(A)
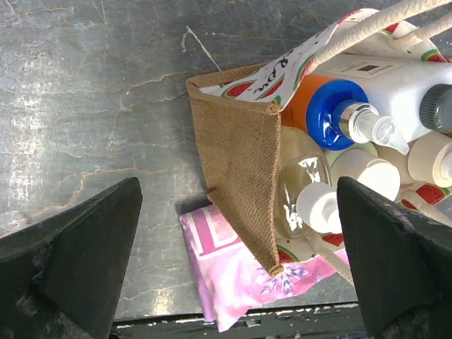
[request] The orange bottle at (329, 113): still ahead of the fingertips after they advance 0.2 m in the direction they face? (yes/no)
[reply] No
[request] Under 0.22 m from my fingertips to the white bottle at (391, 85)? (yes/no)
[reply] Yes
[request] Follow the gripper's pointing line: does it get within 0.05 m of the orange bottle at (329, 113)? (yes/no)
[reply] No
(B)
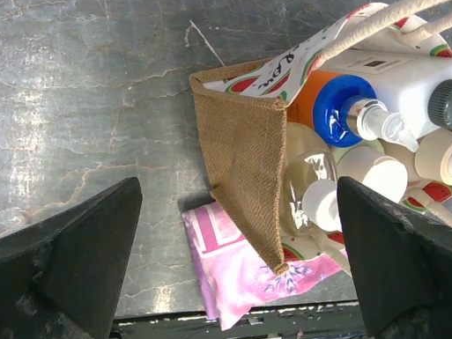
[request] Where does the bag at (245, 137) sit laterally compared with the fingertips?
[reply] 0.006 m right
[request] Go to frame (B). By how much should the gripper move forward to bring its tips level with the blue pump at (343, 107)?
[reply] 0.092 m
